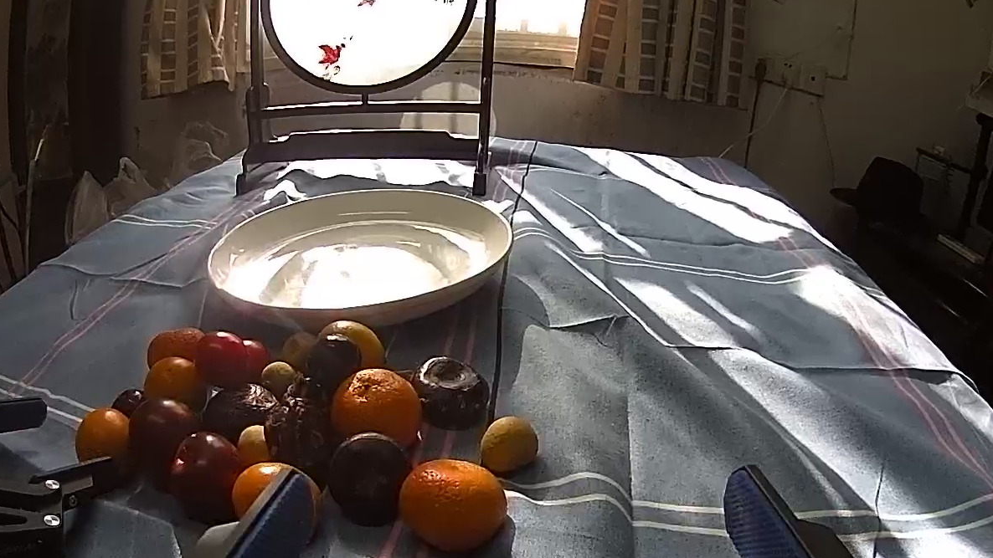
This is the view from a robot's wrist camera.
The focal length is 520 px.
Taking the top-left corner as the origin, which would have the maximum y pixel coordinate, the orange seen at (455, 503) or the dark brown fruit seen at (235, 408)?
the orange
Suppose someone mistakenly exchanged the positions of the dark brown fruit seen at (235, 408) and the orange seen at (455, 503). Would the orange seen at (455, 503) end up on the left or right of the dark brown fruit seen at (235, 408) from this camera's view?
left
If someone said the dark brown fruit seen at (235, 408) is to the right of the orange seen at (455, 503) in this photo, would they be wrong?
yes
